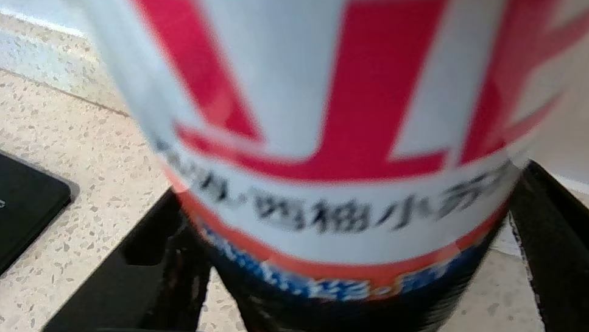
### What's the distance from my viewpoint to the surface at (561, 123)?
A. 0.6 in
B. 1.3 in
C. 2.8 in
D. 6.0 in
D

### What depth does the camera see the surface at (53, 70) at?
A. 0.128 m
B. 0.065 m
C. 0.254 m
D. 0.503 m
C

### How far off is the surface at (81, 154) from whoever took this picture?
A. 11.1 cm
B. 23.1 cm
B

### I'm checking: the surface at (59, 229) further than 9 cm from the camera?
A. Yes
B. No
A

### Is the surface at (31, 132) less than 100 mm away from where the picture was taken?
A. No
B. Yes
A

